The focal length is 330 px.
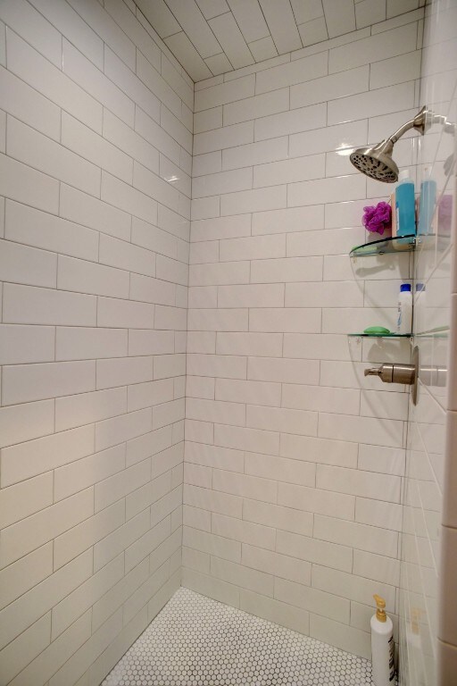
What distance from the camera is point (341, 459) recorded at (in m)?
1.31

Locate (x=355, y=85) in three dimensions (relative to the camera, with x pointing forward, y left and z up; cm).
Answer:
(129, -50, 102)

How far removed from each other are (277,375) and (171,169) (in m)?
1.03

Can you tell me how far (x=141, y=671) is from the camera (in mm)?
1198

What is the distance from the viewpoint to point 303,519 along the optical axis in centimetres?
137

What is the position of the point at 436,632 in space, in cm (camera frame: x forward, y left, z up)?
(41, -26, -36)

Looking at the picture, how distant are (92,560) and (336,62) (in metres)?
2.08

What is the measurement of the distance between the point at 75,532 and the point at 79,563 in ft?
0.36

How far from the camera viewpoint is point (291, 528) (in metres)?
1.39

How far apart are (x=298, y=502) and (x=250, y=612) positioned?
1.90 ft

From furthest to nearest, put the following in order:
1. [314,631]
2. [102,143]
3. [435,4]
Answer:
1. [314,631]
2. [102,143]
3. [435,4]

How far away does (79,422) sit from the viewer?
3.42 ft

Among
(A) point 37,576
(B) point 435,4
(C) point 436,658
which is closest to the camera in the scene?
(C) point 436,658

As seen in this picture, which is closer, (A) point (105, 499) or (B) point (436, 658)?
(B) point (436, 658)

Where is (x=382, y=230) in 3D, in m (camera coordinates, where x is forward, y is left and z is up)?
(1.20, -0.56, 0.41)

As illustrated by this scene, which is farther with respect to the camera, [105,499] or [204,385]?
[204,385]

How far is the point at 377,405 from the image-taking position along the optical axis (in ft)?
4.13

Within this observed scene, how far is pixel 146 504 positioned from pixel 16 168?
1250mm

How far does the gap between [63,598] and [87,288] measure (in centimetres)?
96

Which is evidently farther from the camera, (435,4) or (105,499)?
(105,499)

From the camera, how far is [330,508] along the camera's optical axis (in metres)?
1.33

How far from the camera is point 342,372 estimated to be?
4.30ft

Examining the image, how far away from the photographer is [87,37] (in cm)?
102
